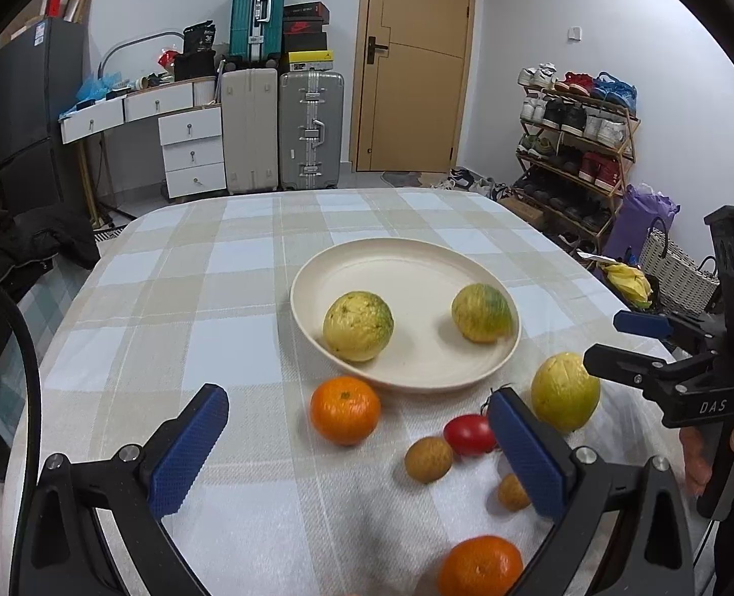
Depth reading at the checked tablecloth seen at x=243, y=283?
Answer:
I'd estimate 11.4 inches.
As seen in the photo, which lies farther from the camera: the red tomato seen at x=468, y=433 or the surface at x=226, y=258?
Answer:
The surface at x=226, y=258 sits farther back.
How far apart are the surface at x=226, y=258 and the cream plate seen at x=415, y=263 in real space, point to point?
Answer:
About 8.3 inches.
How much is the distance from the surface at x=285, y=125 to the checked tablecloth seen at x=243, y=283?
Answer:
It comes to 56.7 inches.
